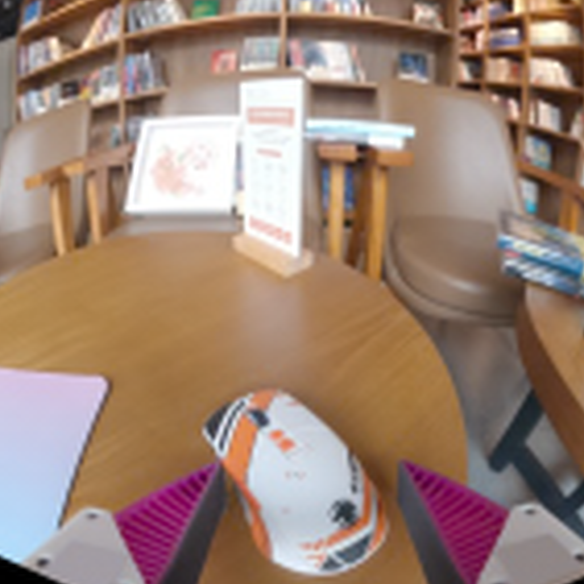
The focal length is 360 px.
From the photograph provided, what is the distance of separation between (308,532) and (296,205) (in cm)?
30.7

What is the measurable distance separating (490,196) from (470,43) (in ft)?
10.348

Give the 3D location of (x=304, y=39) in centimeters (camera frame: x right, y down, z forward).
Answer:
(4.0, -137.9, 160.3)

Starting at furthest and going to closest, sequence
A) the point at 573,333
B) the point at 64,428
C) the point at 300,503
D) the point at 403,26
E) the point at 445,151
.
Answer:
1. the point at 403,26
2. the point at 445,151
3. the point at 573,333
4. the point at 64,428
5. the point at 300,503

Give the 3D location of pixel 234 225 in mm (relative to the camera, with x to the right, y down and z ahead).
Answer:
(-133, -154, 818)

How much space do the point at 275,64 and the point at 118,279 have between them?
1.576 meters

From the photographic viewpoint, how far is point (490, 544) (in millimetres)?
71

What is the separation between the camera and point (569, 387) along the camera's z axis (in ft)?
0.801

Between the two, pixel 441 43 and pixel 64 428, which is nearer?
pixel 64 428

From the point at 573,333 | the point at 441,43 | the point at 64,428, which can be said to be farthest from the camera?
the point at 441,43

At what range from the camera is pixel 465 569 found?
0.063 metres

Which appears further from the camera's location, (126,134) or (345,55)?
(126,134)

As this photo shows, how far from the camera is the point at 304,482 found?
0.150m

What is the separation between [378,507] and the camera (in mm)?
158

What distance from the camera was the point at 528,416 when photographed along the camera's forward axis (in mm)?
566

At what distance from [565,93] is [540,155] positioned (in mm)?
632

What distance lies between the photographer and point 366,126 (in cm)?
63.7

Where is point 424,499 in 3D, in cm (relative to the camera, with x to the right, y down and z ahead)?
(4.7, 7.4, 10.9)

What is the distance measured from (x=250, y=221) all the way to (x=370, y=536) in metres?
0.372

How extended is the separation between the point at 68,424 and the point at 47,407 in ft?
0.102

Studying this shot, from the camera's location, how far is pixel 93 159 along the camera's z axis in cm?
71.4

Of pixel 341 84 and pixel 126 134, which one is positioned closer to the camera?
pixel 341 84

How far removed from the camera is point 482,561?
2.55 inches
